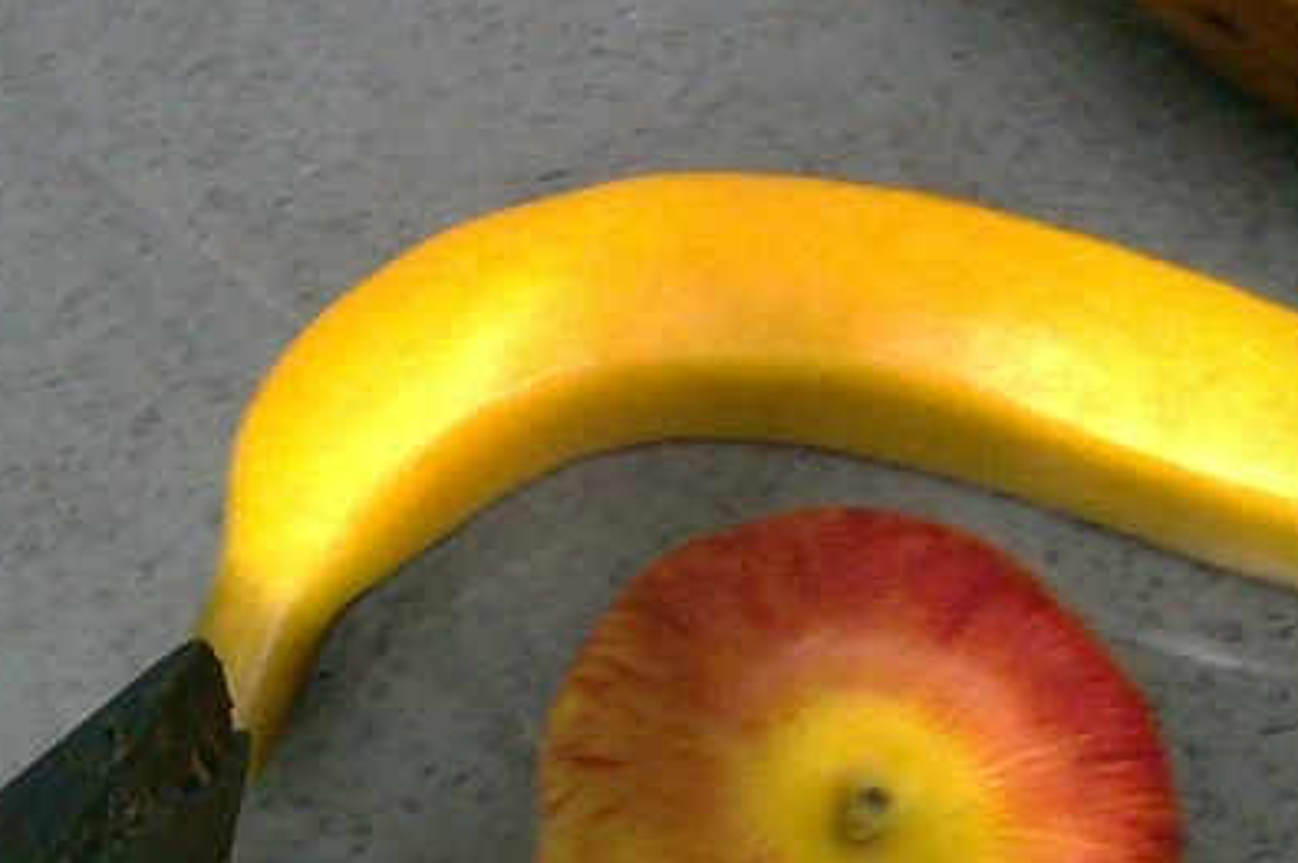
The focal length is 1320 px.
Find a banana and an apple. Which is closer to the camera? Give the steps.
Banana: pixel (960, 340), depth: about 18.0 cm
Apple: pixel (858, 861), depth: about 12.4 cm
Comparison: 12.4 < 18.0
Closer: apple
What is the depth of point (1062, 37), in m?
0.249
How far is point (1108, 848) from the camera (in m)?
0.122
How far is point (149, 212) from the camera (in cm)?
24.9
